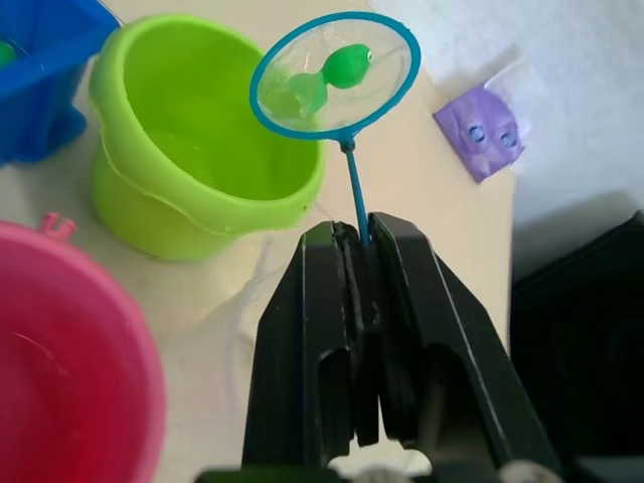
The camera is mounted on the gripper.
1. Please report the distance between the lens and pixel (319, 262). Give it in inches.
2.8 in
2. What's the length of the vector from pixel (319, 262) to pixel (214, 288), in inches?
7.7 in
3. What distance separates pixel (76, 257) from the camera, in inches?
5.2 in
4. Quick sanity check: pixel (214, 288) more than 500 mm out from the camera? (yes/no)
no
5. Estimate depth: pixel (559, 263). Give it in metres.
0.804 m
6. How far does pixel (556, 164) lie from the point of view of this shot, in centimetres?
71.3 cm
